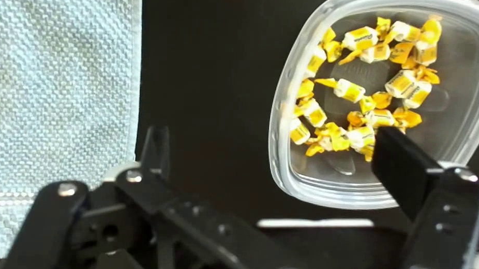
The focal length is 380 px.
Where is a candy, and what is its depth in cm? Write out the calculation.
Location: (399, 86)
Edge pixels: (391, 94), (414, 74)
Span in the image = sqrt((414 - 391)^2 + (94 - 74)^2) = 30 px
Actual span ≈ 2.6 cm
Distance = focal length * actual span / span in the image = 380 * 2.6 / 30 = 32.9 cm
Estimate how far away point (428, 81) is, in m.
0.333
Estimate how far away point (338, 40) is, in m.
0.311
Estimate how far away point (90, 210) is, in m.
0.110
